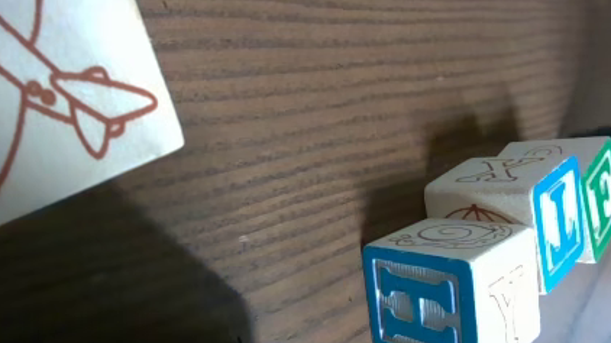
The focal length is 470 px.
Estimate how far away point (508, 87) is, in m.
0.167
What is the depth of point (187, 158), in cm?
9.0
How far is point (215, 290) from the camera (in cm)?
9.5
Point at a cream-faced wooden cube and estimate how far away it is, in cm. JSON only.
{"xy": [448, 268], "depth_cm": 10.2}
